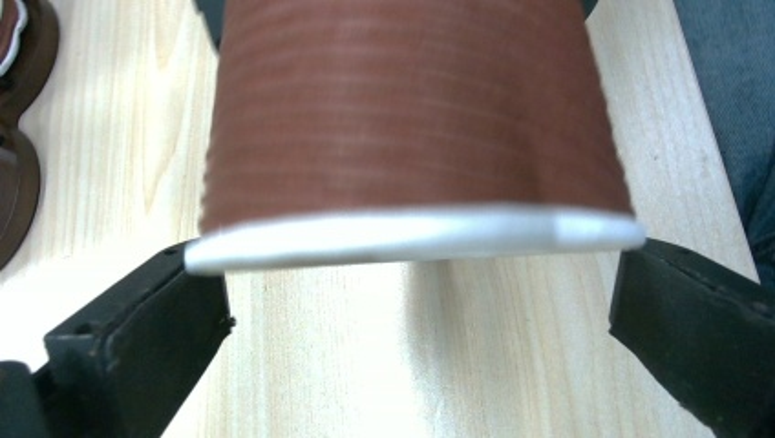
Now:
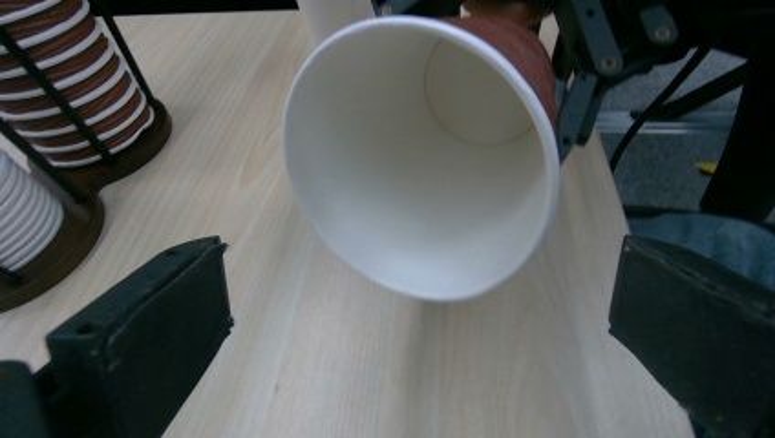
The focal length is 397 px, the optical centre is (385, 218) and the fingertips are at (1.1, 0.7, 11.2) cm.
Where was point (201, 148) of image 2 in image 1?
[101, 33]
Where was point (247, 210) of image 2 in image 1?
[176, 101]
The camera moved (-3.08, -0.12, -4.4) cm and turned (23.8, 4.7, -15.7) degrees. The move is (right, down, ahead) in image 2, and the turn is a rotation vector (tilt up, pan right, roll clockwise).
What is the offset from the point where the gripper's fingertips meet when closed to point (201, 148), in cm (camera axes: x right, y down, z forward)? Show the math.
Match in image 1: (101, 33)
Lens distortion: small
Without the rotation = (101, 33) rotated by (-23.8, -4.7, 15.7) degrees = (127, 137)
Parallax in x = 127 - 201 = -74 px
Pixels from centre = 127 - 385 = -258 px
Depth = (focal length * move right - pixels from centre * move ahead) / parallax = (397 * (-3.08) - (-258) * (-4.4)) / (-74) = (-1222.76 - 1135.2) / (-74) = -2357.96 / (-74) = 31.9 cm
Right of the camera = (x - centre x) * depth / focal length = (201 - 385) * 31.9 / 397 = -14.8 cm
Down from the camera = (y - centre y) * depth / focal length = (148 - 218) * 31.9 / 397 = -5.6 cm
From the fingertips = (right, down, depth) - fingertips = (-14.8, -5.6, 31.9) - (1.1, 0.7, 11.2) = (-15.9, -6.3, 20.7) cm
Between the fingers? no
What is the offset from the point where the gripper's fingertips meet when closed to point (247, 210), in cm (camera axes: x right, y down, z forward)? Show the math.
Match in image 1: (176, 101)
Lens distortion: small
Without the rotation = (176, 101) rotated by (-23.8, -4.7, 15.7) degrees = (164, 211)
Parallax in x = 164 - 247 = -83 px
Pixels from centre = 164 - 385 = -221 px
Depth = (focal length * move right - pixels from centre * move ahead) / parallax = (397 * (-3.08) - (-221) * (-4.4)) / (-83) = (-1222.76 - 972.4) / (-83) = -2195.16 / (-83) = 26.4 cm
Right of the camera = (x - centre x) * depth / focal length = (247 - 385) * 26.4 / 397 = -9.2 cm
Down from the camera = (y - centre y) * depth / focal length = (210 - 218) * 26.4 / 397 = -0.5 cm
From the fingertips = (right, down, depth) - fingertips = (-9.2, -0.5, 26.4) - (1.1, 0.7, 11.2) = (-10.3, -1.2, 15.2) cm
Between the fingers? no
